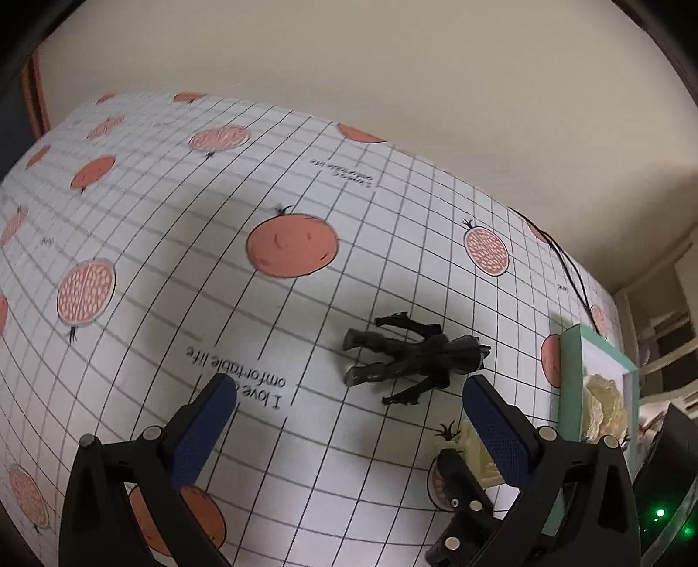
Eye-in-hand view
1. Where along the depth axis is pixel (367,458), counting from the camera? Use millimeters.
It's 144 mm away.
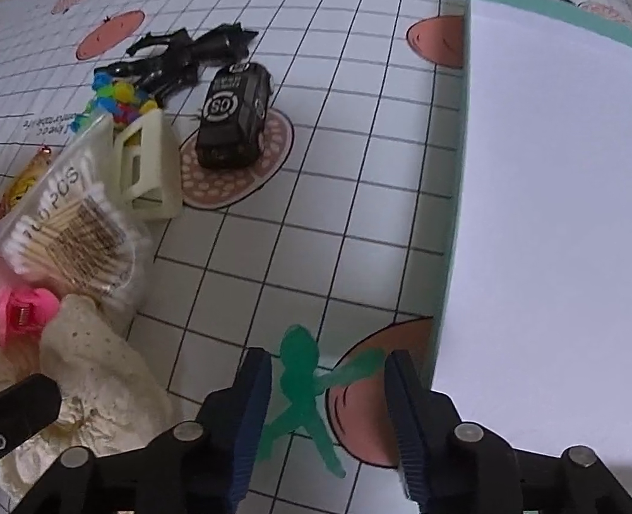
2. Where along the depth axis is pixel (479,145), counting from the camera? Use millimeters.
It's 179 mm away.
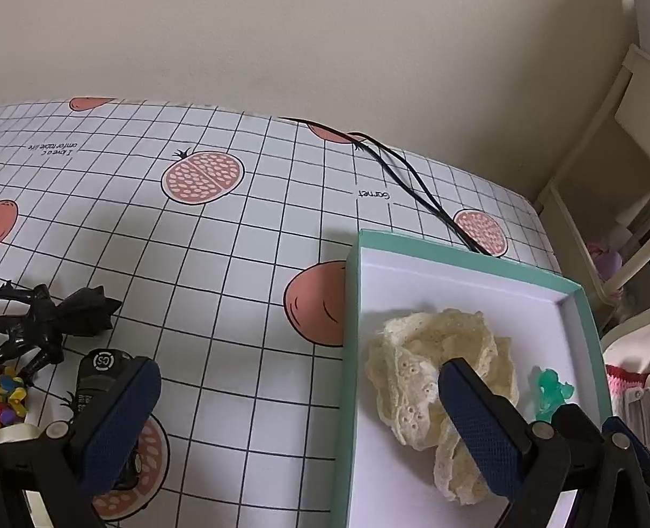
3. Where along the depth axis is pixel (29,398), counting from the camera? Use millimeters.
It's 115 mm away.
